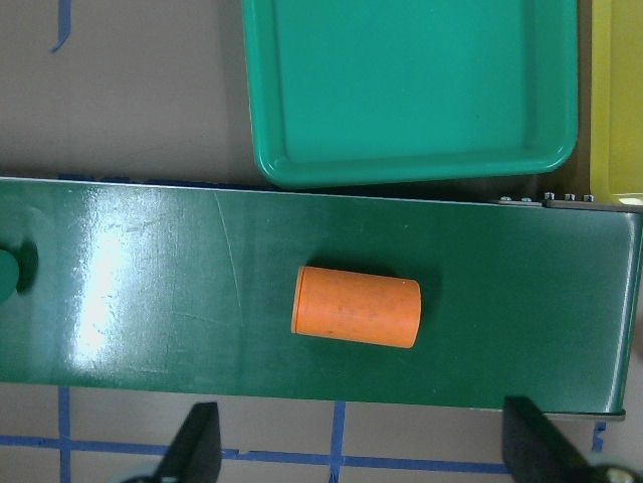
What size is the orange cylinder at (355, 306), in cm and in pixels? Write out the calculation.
Real size ≈ 8.2 cm
Edge pixels: (294, 298), (419, 315)
Apparent size = sqrt((419 - 294)^2 + (315 - 298)^2) = 126 px
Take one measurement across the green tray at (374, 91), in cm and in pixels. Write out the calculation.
Real size ≈ 24.9 cm
Edge pixels: (250, 94), (575, 91)
Apparent size = sqrt((575 - 250)^2 + (94 - 91)^2) = 325 px
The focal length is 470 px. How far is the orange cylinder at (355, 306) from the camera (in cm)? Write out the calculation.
Distance from the camera = focal length * real size / apparent size = 470 * 8.2 / 126 = 30.6 cm
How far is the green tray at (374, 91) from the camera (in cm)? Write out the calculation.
Distance from the camera = focal length * real size / apparent size = 470 * 24.9 / 325 = 36.0 cm
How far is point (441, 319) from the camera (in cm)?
33.8
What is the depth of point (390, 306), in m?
0.304
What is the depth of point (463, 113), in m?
0.380
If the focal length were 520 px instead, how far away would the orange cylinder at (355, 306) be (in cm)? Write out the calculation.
Distance from the camera = focal length * real size / apparent size = 520 * 8.2 / 126 = 33.8 cm
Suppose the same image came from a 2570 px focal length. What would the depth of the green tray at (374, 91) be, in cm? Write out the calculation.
Distance from the camera = focal length * real size / apparent size = 2570 * 24.9 / 325 = 196.9 cm
